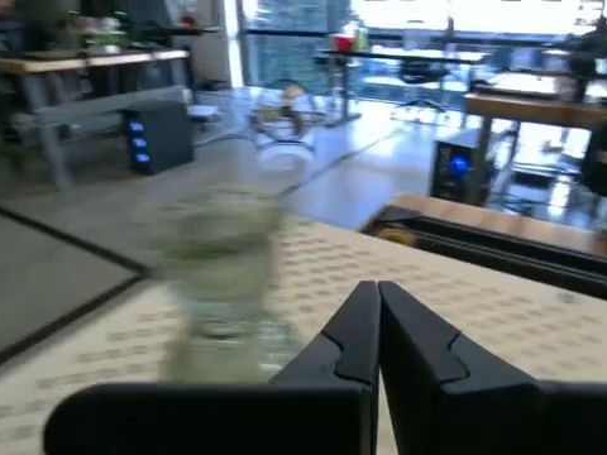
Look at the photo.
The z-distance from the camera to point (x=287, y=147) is 12.3 feet.
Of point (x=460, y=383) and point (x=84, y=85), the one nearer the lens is point (x=460, y=383).
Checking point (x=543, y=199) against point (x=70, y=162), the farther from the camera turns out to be point (x=70, y=162).
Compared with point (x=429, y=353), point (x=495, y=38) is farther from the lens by 12.8 feet.
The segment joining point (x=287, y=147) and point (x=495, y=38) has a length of 7.8 feet.
